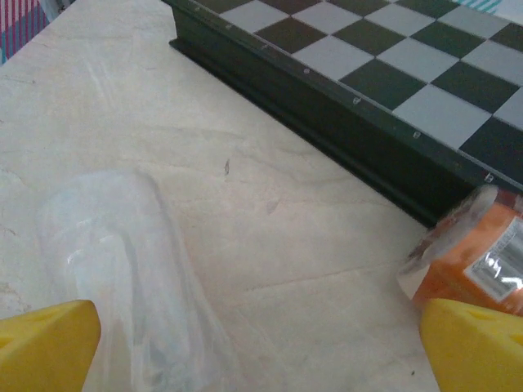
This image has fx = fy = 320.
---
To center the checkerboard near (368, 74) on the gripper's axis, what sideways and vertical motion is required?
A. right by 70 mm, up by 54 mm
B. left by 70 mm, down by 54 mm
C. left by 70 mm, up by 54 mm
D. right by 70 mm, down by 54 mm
A
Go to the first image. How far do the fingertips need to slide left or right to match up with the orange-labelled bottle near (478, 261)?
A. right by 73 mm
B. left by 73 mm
A
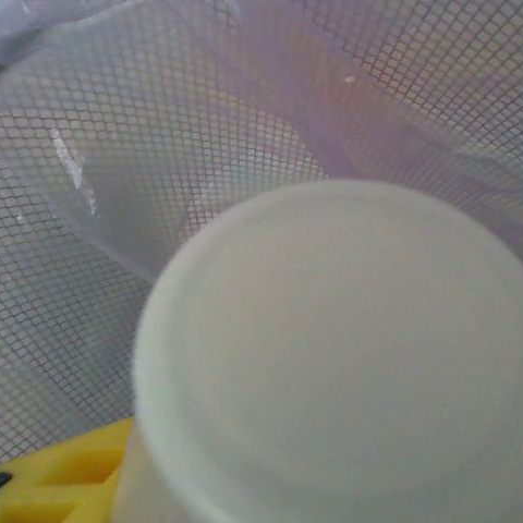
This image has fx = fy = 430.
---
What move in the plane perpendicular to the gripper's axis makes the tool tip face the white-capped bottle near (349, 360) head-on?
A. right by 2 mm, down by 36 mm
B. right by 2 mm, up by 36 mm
B
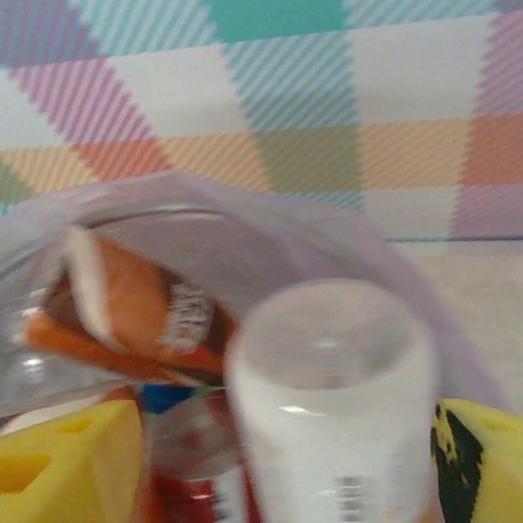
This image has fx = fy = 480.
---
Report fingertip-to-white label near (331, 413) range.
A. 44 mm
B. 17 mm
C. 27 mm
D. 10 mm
A
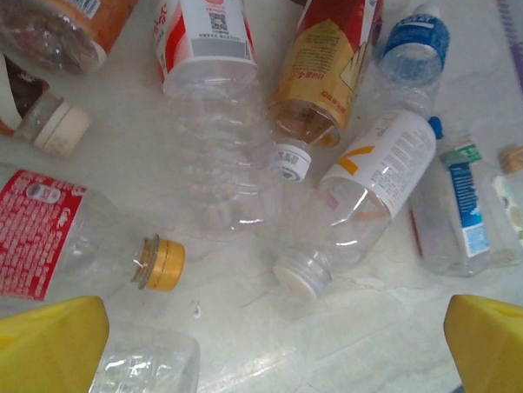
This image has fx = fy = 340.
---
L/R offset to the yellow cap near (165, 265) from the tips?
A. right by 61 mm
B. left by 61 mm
B
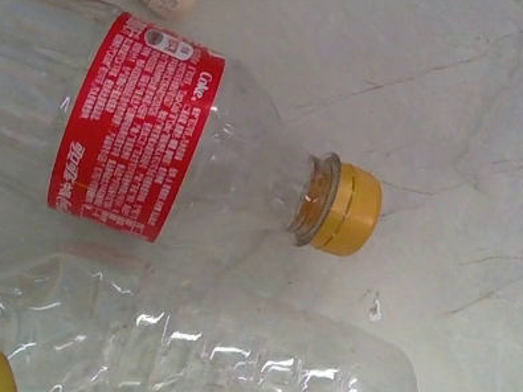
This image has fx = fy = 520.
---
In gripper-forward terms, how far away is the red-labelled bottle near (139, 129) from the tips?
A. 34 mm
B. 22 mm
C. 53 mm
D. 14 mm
C
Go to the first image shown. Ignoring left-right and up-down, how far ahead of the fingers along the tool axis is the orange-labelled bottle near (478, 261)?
18 mm
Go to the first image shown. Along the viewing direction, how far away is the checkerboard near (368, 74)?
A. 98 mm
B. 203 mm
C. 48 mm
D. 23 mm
B
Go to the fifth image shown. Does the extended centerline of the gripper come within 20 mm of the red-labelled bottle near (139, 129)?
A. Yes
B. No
B
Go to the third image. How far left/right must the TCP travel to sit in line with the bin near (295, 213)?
right by 6 mm
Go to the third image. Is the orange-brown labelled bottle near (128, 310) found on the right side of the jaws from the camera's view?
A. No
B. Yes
A
